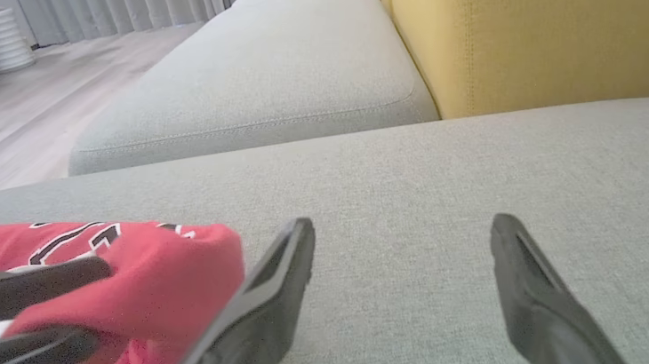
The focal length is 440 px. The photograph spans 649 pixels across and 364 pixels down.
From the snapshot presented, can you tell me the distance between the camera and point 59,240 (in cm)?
28.4

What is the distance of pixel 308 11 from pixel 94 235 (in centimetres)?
103.4

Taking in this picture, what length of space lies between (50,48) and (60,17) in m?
0.278

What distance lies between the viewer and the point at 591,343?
64 millimetres

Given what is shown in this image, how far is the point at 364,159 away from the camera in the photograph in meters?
0.391

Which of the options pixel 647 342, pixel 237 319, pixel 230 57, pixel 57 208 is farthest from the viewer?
pixel 230 57

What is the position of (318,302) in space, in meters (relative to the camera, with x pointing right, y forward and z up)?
(-0.003, 0.248, -0.068)

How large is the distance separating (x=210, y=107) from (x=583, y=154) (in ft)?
1.727

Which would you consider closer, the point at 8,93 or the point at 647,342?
the point at 647,342

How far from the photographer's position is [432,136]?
1.364 ft

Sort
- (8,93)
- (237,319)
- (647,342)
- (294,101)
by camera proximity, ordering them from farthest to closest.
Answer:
(8,93) > (294,101) > (647,342) > (237,319)

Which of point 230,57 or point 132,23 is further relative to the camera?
point 132,23

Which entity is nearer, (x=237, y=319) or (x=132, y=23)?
(x=237, y=319)

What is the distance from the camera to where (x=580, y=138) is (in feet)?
1.162

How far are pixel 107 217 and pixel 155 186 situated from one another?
0.169 feet

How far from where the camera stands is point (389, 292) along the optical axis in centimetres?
24.3

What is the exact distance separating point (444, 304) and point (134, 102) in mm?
664

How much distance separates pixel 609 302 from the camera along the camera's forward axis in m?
0.206

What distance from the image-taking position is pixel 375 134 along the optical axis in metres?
0.450

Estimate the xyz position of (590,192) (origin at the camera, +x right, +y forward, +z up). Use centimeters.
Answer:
(18.7, 28.3, -0.7)

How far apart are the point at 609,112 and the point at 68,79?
9.585 feet

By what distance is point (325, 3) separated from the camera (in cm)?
126.4

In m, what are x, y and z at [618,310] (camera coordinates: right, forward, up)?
(0.150, 0.201, -0.066)
